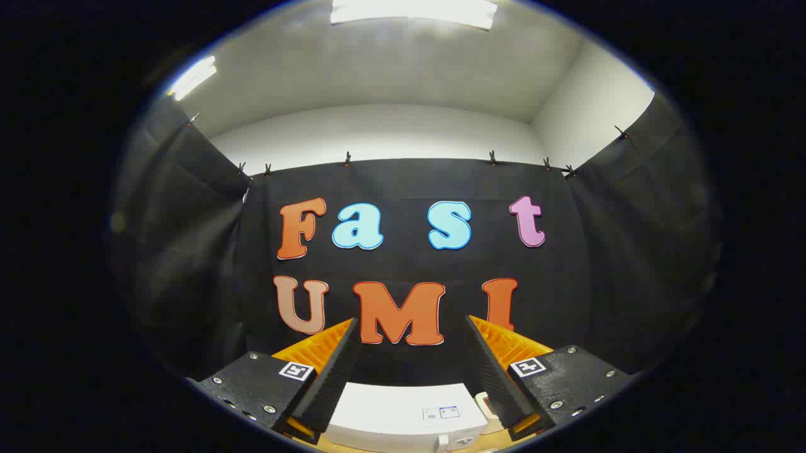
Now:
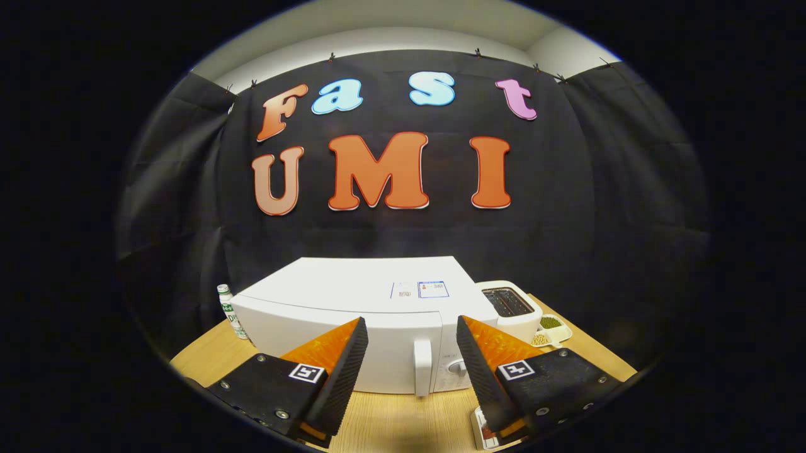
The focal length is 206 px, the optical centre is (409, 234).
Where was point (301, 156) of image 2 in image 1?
[326, 292]
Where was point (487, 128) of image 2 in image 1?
[498, 264]
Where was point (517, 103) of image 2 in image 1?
[528, 229]
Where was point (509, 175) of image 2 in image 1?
[514, 310]
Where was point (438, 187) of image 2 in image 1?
[452, 327]
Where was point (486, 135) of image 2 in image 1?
[497, 276]
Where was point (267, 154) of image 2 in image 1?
[290, 277]
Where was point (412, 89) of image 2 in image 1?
[431, 228]
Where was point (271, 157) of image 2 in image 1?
[294, 281]
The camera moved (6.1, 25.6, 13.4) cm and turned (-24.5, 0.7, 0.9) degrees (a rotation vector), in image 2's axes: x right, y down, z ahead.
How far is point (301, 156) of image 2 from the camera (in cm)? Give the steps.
In image 1: (326, 292)
Lens distortion: too large to triangulate
Estimated depth ≈ 63.1 cm
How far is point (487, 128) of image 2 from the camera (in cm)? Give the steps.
In image 1: (498, 264)
Lens distortion: too large to triangulate
Estimated depth ≈ 60.9 cm
